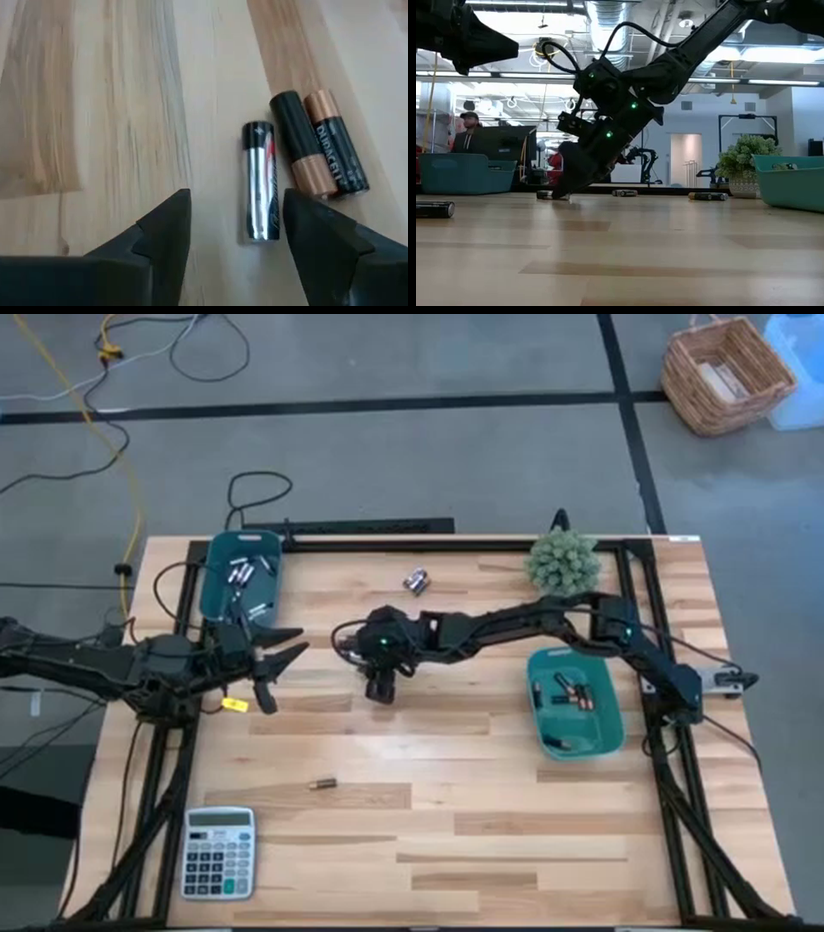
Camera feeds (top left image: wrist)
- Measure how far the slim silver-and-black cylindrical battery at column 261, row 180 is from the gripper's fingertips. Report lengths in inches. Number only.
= 0.5
